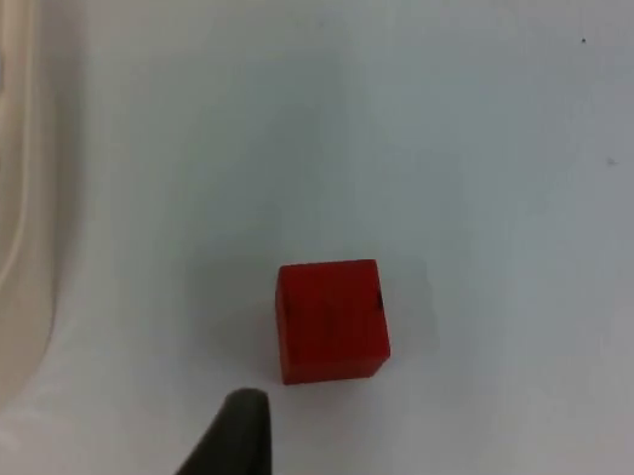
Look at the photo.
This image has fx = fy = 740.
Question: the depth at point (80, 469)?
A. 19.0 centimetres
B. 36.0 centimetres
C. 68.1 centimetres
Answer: B.

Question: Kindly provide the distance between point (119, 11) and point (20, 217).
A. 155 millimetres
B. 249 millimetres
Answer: B.

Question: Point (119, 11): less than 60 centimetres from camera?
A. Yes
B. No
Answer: A.

